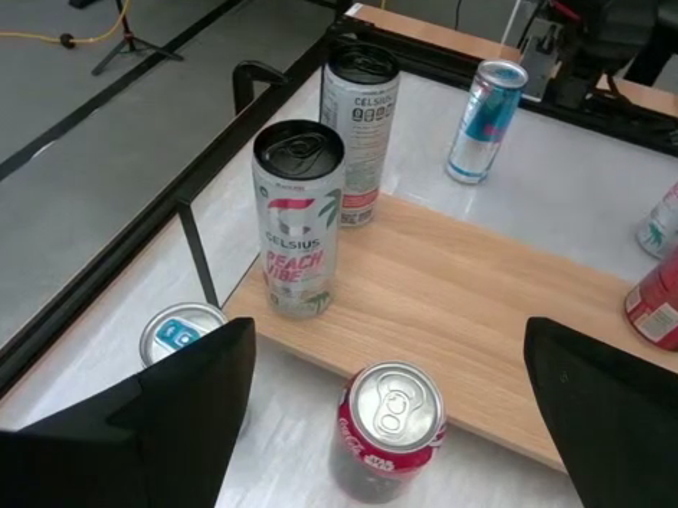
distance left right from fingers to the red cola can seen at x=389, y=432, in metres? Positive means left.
-0.015
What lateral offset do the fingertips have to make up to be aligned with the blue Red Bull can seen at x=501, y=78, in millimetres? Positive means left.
-149
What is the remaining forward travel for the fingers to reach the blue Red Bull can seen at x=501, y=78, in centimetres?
41.0
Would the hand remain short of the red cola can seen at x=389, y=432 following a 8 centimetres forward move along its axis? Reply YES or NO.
YES
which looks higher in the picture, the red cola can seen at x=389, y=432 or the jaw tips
the jaw tips
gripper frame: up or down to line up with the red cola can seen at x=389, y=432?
down
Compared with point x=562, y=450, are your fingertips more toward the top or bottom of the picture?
top
